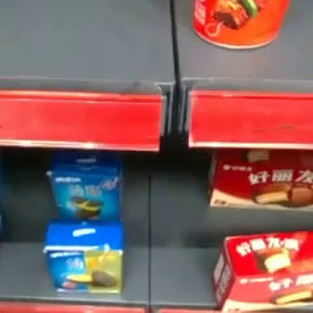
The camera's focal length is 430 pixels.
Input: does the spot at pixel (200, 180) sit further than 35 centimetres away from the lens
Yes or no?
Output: Yes
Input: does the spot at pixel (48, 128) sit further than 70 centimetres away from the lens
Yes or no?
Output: No
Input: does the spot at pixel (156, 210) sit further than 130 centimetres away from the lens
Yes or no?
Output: No
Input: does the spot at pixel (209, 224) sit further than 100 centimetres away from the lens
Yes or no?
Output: No
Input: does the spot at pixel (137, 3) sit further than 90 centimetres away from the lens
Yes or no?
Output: No
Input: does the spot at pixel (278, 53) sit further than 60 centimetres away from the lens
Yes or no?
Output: No
